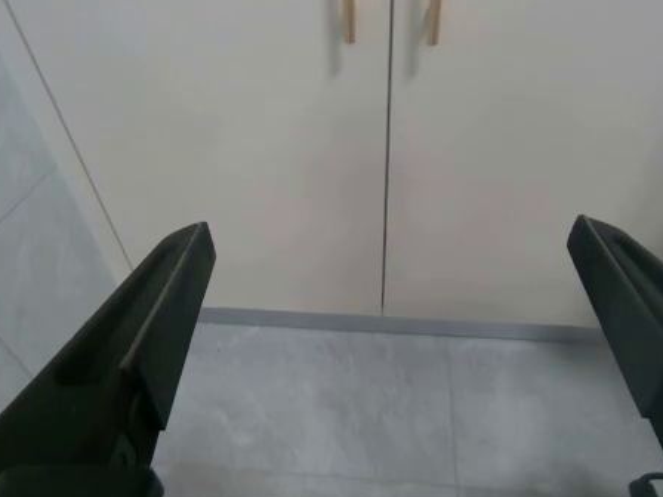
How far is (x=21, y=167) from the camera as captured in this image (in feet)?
1.90

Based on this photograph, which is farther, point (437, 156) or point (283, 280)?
point (283, 280)

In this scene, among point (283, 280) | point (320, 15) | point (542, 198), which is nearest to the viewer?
point (320, 15)

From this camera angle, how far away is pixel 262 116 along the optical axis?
571 millimetres

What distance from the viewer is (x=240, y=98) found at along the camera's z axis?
21.98 inches

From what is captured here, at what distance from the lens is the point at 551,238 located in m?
0.66

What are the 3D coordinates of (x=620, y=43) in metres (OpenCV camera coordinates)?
(0.296, -0.210, 0.470)

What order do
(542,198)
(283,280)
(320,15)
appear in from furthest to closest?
(283,280)
(542,198)
(320,15)

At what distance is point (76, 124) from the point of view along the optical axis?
60.0 centimetres

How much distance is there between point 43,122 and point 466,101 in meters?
0.51

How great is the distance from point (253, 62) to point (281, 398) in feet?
1.85

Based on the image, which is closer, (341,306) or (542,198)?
(542,198)

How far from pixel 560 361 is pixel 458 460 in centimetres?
27.7

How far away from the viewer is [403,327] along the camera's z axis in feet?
2.97

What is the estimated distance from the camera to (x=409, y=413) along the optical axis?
813 mm

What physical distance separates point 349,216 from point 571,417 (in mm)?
525

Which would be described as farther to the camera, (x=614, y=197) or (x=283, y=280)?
(x=283, y=280)

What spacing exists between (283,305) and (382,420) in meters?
0.26

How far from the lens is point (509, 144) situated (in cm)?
56.5

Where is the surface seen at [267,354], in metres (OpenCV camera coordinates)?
(-0.119, 0.198, 0.905)

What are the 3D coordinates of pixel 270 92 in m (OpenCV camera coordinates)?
(-0.068, -0.177, 0.549)

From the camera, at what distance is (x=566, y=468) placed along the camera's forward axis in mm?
736

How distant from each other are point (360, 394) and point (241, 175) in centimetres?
44.3
